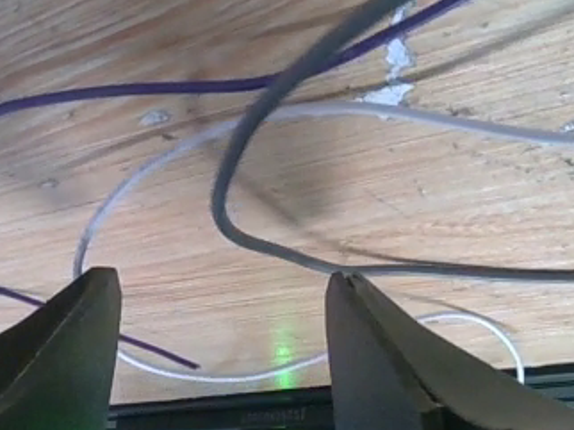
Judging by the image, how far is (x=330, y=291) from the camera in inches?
5.41

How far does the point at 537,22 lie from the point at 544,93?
1.8cm

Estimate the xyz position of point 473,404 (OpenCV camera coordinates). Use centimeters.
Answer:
(2.0, 2.1, 7.8)

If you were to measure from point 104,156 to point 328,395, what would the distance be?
20.5cm

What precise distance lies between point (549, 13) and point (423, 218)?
6.4 cm

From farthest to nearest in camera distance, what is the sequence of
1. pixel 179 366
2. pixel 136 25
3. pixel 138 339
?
pixel 179 366
pixel 138 339
pixel 136 25

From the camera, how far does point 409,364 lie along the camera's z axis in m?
0.093

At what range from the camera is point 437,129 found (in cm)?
12.4

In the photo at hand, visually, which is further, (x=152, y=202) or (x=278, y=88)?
(x=152, y=202)

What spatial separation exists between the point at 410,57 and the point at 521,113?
0.025m

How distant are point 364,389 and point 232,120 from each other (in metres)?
0.050

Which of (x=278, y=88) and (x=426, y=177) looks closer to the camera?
(x=278, y=88)

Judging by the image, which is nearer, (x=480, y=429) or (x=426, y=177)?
(x=480, y=429)

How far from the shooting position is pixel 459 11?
0.098m

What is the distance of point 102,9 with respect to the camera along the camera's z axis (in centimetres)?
9.7

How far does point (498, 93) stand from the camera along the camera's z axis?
115 millimetres

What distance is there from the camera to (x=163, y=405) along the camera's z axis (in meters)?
0.346

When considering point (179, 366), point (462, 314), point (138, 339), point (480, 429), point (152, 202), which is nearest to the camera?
point (480, 429)

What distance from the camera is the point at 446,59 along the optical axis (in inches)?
4.23

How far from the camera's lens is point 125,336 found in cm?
24.3

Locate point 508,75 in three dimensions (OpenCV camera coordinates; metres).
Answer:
(0.034, -0.021, 0.111)

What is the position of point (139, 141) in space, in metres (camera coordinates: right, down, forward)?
(-0.027, -0.014, 0.128)

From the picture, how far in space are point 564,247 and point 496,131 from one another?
0.185 feet
